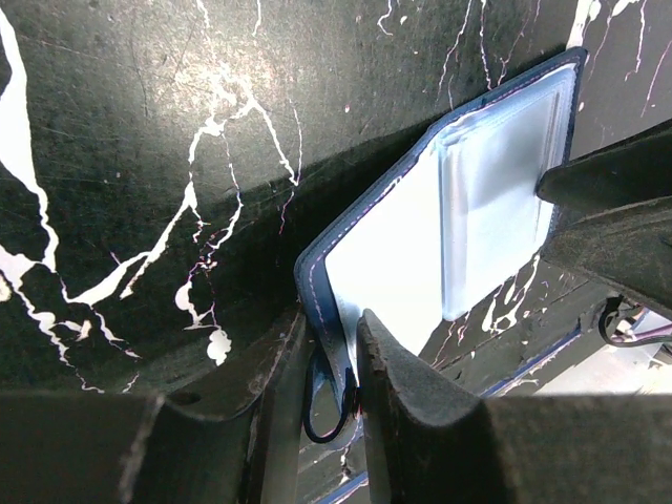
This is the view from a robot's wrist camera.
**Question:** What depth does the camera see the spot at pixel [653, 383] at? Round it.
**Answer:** Its depth is about 0.77 meters.

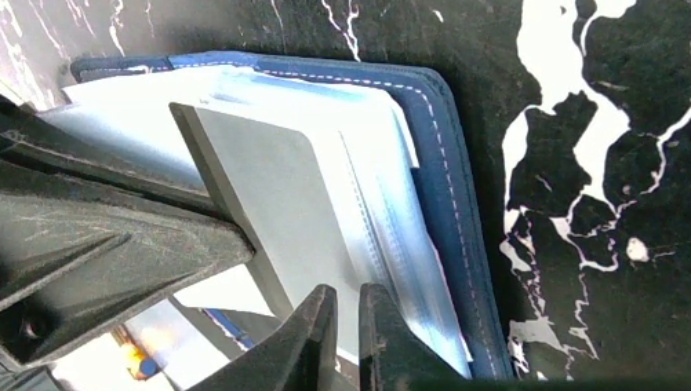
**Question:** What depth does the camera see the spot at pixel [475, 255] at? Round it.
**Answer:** Its depth is about 0.12 meters.

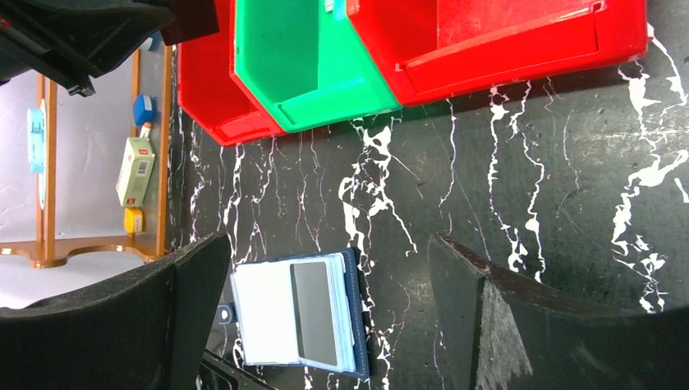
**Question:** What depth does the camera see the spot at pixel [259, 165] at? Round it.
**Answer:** Its depth is about 0.40 meters.

